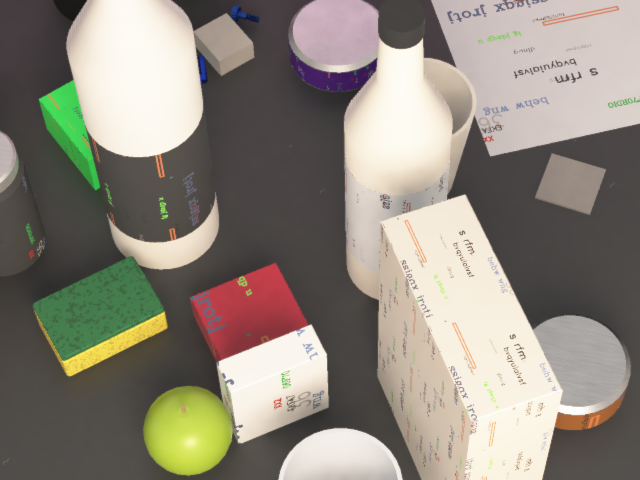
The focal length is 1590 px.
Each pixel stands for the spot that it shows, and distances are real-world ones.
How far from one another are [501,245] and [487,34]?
21.8cm

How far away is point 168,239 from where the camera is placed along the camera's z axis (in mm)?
1236

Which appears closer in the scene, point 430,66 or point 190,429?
point 190,429

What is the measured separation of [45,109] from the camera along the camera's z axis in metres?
1.312

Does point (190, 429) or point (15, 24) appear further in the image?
point (15, 24)

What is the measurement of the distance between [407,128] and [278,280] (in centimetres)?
20.7

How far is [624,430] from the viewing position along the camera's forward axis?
118.8cm

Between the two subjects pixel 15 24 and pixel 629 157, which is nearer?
pixel 629 157

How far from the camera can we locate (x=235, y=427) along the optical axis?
1167mm

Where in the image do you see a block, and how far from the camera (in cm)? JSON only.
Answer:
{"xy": [223, 44], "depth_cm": 136.9}

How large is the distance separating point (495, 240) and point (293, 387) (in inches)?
9.11

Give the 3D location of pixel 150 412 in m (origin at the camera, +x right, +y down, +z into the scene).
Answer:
(-0.122, 0.125, 1.150)

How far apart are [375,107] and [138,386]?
0.302m

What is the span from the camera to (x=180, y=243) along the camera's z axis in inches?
49.07

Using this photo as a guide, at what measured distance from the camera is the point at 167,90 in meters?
1.090

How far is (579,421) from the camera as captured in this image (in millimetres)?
1171

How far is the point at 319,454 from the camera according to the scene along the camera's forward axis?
1.112 metres

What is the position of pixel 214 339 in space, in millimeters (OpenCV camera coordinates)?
(-80, 75, 1204)

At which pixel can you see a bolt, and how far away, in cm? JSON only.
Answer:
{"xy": [242, 15], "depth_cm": 139.9}
